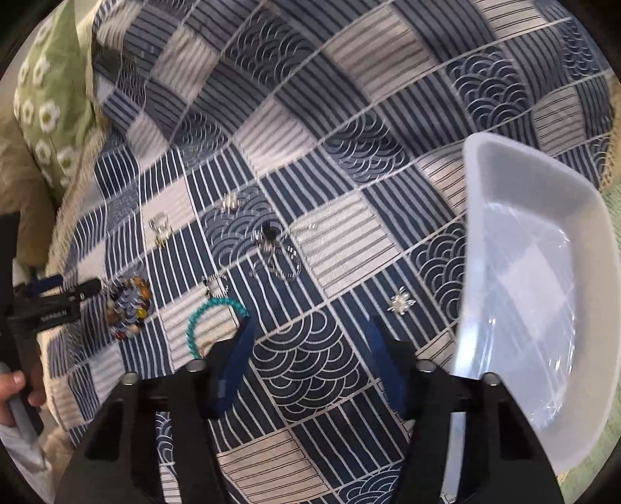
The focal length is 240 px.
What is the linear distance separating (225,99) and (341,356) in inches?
10.94

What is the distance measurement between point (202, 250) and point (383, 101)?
0.222 metres

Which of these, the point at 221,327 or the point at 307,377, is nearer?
the point at 307,377

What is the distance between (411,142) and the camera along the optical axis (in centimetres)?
20.0

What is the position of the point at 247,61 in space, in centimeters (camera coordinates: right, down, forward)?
(-6.0, -19.2, 16.9)

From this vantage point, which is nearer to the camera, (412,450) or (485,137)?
(412,450)

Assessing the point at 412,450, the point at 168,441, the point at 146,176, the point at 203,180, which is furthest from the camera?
the point at 146,176

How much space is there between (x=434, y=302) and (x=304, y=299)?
0.107 meters

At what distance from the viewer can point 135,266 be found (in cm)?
21.8

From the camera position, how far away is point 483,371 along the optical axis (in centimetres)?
14.3

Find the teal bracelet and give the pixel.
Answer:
(212,324)

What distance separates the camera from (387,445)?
0.442 ft

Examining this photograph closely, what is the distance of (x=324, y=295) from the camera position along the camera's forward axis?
186 millimetres

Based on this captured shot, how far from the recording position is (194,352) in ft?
0.583

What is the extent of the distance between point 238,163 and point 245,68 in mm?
109

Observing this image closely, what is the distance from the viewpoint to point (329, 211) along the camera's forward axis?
0.689ft

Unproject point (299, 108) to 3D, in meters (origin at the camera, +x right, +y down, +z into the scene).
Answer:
(-0.010, -0.150, 0.208)

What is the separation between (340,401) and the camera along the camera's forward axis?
0.506 feet
